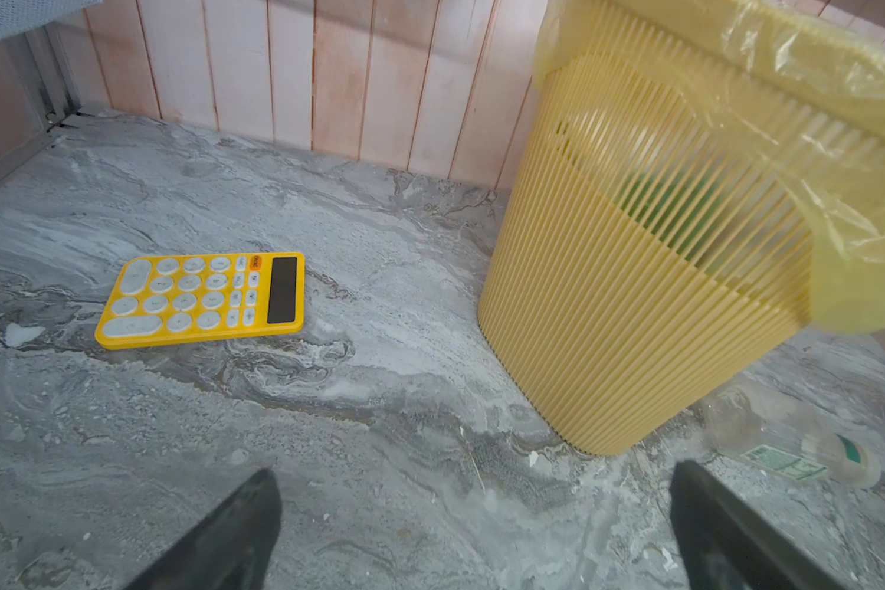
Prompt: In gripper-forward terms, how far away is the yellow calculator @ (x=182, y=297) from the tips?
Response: To be level with the yellow calculator @ (x=182, y=297), the gripper must still advance 8.2 inches.

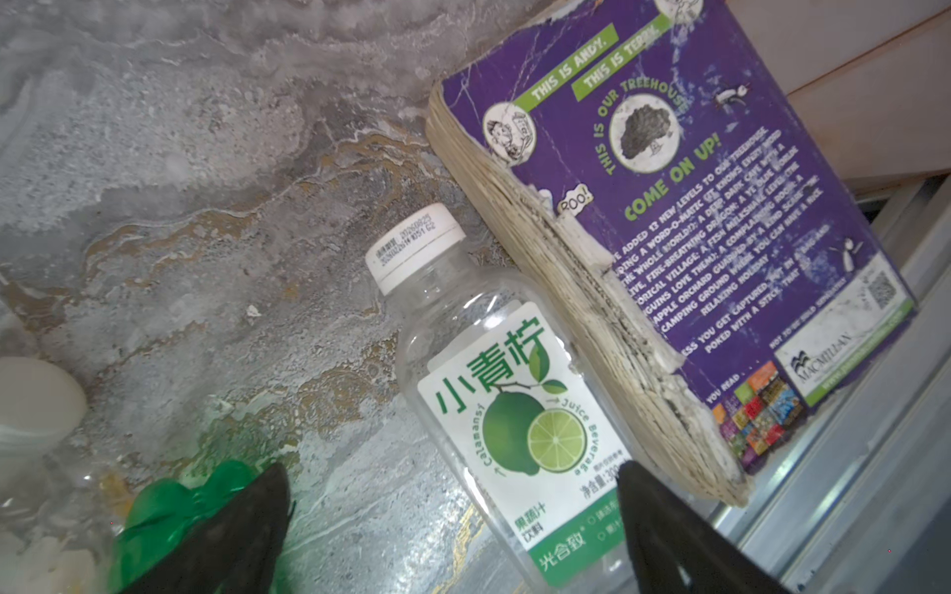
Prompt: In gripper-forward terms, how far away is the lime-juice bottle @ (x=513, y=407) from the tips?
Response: To be level with the lime-juice bottle @ (x=513, y=407), the gripper must still advance 1.2 inches.

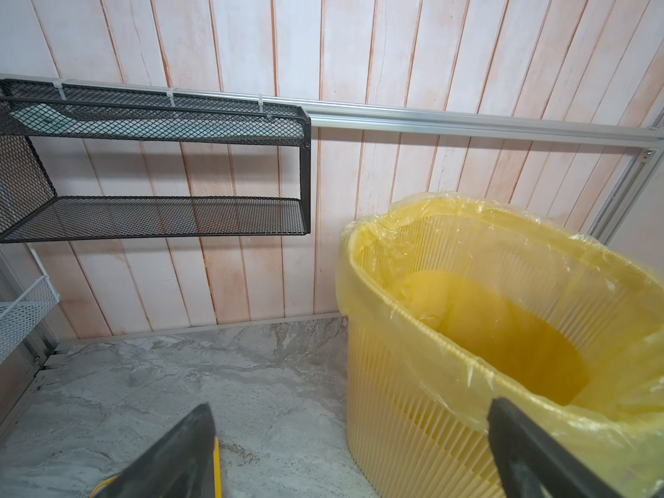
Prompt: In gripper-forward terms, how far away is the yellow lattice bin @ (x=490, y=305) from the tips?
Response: To be level with the yellow lattice bin @ (x=490, y=305), the gripper must still advance 9.7 inches.

